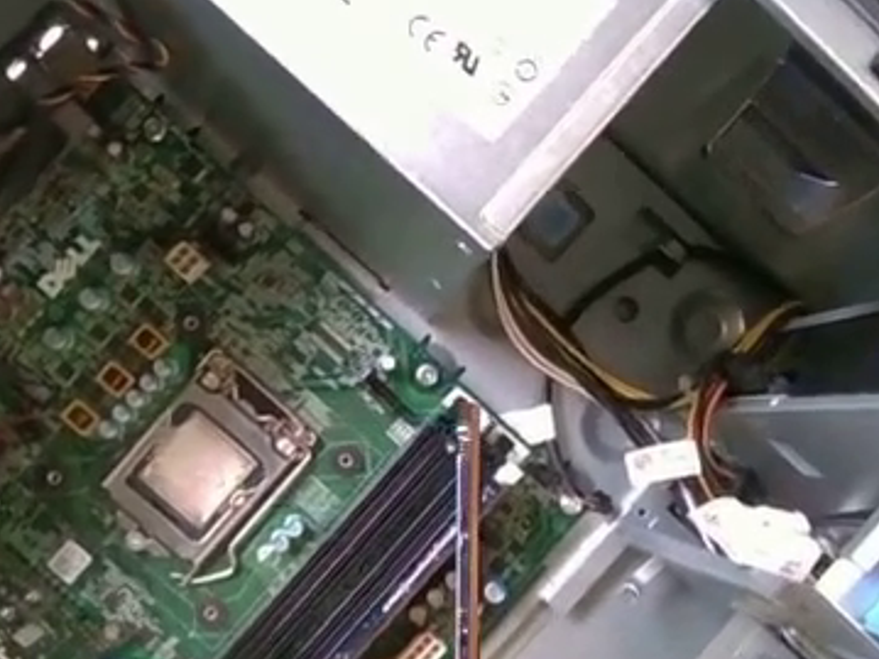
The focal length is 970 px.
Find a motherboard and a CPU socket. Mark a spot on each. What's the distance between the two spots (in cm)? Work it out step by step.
Motherboard: pixel (104, 549), depth ≈ 35.4 cm
CPU socket: pixel (228, 447), depth ≈ 35.0 cm
Difference across the image ≈ 6.0 cm
Depth difference = 35.4 − 35.0 = 0.4 cm
Distance = √(difference across the image² + depth difference²) = √(6.0² + 0.4²) = 6.0 cm
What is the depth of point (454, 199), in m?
0.213
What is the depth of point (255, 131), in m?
0.295
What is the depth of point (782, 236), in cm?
32.4
